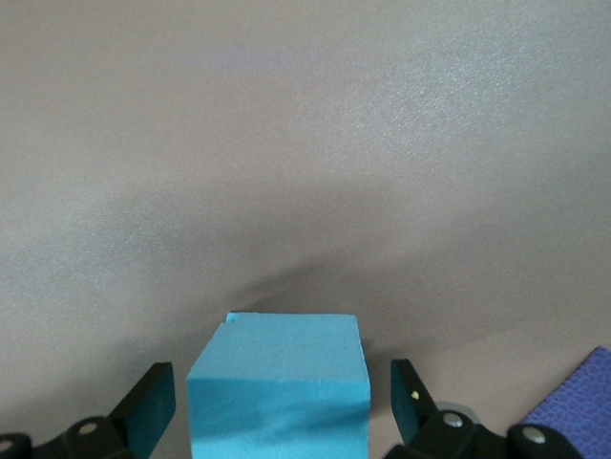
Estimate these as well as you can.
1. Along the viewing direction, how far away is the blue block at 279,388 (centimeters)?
Approximately 12.1 cm.
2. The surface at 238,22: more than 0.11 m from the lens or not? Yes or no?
Yes.
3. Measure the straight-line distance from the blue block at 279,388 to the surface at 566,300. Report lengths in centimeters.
Around 14.0 cm, point to point.
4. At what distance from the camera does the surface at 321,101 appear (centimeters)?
I'd estimate 16.0 cm.
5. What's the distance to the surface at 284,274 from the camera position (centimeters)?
Estimated at 17.3 cm.
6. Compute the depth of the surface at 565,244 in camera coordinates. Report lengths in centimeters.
That's 16.5 cm.
